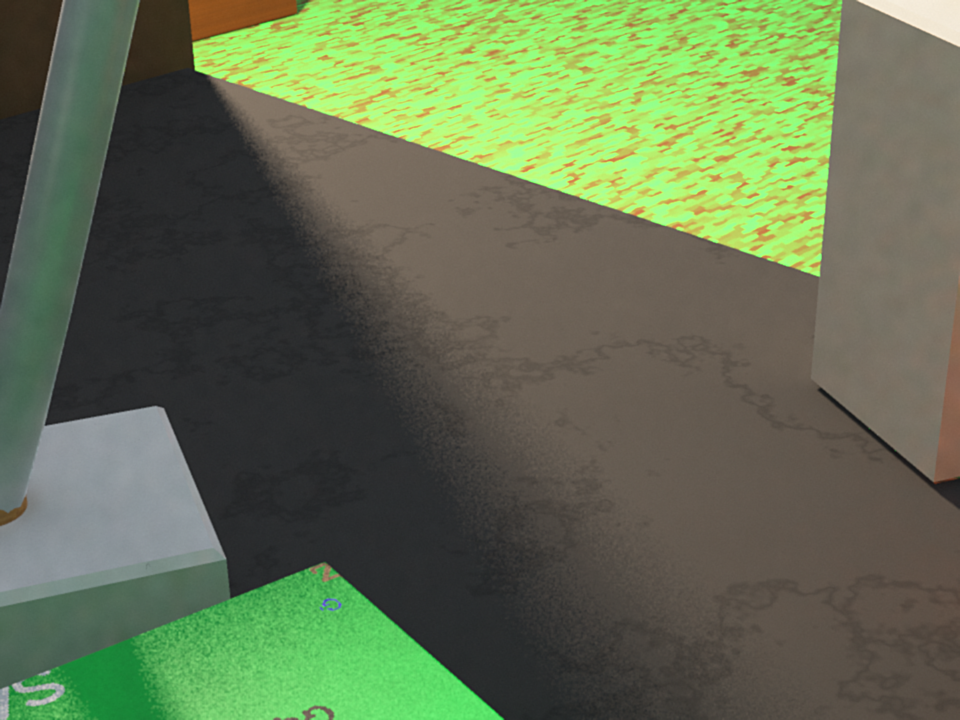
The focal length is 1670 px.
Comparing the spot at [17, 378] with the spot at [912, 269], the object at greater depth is the spot at [912, 269].
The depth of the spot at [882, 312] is 40.6 centimeters.
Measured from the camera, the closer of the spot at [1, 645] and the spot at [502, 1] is the spot at [1, 645].
